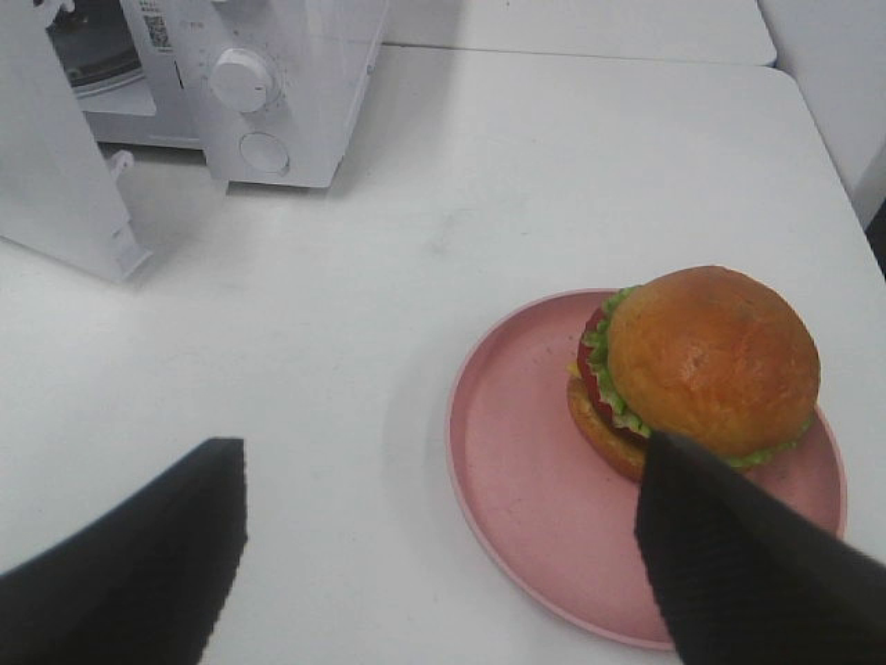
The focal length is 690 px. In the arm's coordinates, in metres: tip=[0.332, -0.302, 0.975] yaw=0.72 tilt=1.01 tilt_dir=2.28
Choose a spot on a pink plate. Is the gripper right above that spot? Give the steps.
Pink plate: pixel (528, 499)
Spot straight below the gripper: below the image
Offset right in the image: about 0.056 m
Offset up in the image: about 0.092 m
Image right, in the arm's axes = (cos(yaw), sin(yaw)) = (cos(0.72), sin(0.72)) = (0.752, 0.659)
Image up, in the arm's axes = (-sin(yaw), cos(yaw)) = (-0.659, 0.752)
Move = offset right * image right + offset up * image up = 0.056 * (0.752, 0.659) + 0.092 * (-0.659, 0.752) = (-0.019, 0.106) m
Target = tip + move = (0.332, -0.302) + (-0.019, 0.106) = (0.313, -0.196) m
Length of the move = sqrt((-0.019)^2 + 0.106^2) = 0.108 m
Lined up (within 0.02 m)? 0.108 >= 0.02, so no
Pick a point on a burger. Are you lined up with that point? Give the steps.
Burger: pixel (699, 367)
Spot straight below the gripper: below the image
Offset right in the image: about 0.118 m
Offset up in the image: about 0.110 m
Image right, in the arm's axes = (cos(yaw), sin(yaw)) = (cos(0.72), sin(0.72)) = (0.752, 0.659)
Image up, in the arm's axes = (-sin(yaw), cos(yaw)) = (-0.659, 0.752)
Move = offset right * image right + offset up * image up = 0.118 * (0.752, 0.659) + 0.110 * (-0.659, 0.752) = (0.016, 0.160) m
Target = tip + move = (0.332, -0.302) + (0.016, 0.160) = (0.348, -0.142) m
Length of the move = sqrt(0.016^2 + 0.160^2) = 0.161 m
Lined up (within 0.02 m)? 0.161 >= 0.02, so no
